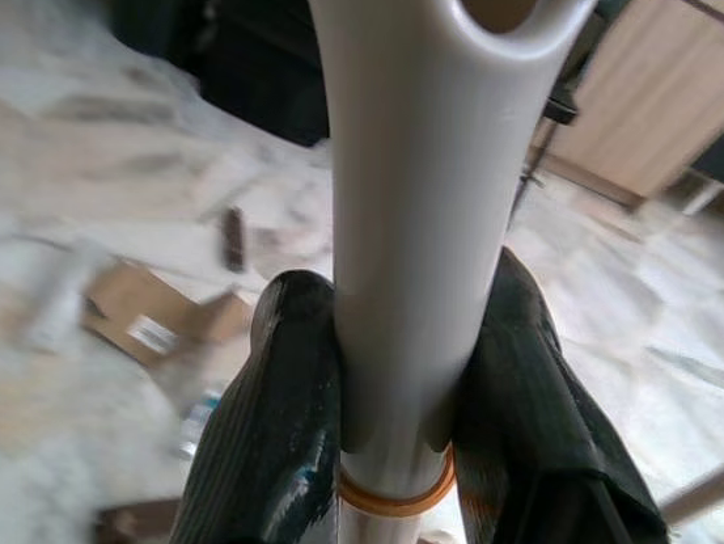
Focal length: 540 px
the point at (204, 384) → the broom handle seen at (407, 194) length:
0.81m
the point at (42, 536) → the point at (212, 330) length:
0.32m
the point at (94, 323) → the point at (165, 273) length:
0.16m
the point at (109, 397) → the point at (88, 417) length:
0.04m
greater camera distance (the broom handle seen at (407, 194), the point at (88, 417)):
the point at (88, 417)
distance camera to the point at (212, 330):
0.77m
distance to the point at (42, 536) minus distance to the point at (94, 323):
-0.19m
